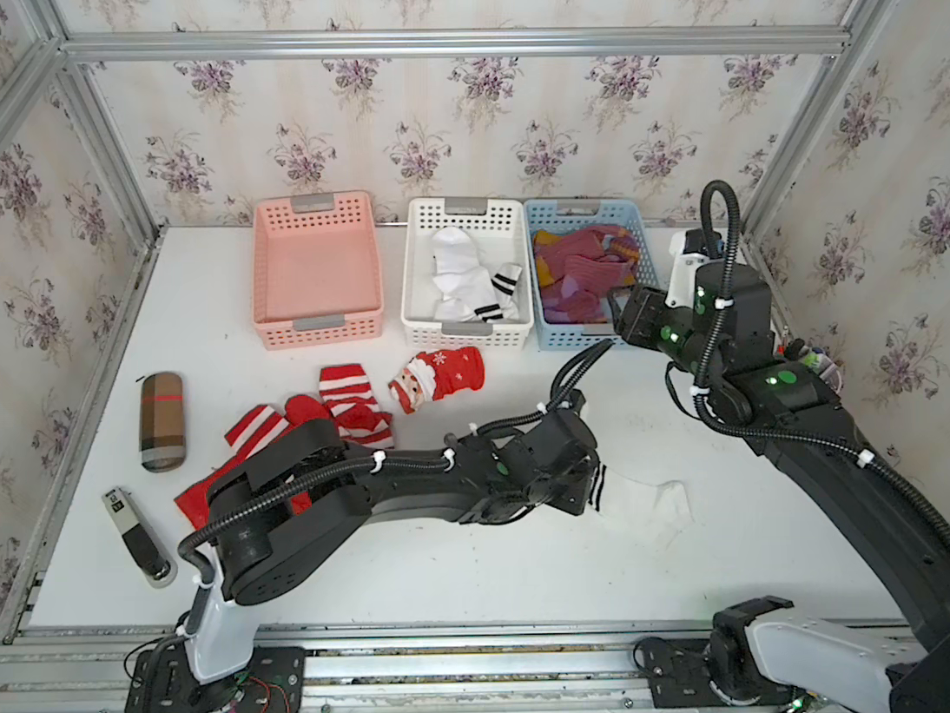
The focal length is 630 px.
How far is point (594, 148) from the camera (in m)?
1.147
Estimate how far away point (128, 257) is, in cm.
119.9
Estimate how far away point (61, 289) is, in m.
0.977
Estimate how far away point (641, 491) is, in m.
0.890
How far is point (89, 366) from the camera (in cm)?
106.9
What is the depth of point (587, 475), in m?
0.760
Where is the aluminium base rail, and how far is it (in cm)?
(359, 678), 75.5 cm
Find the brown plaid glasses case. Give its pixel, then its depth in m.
(162, 441), 0.908 m
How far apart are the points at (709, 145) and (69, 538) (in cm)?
118.4
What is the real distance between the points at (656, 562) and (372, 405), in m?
0.445
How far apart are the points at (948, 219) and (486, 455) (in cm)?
68.7
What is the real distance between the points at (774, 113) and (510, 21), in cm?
48.4
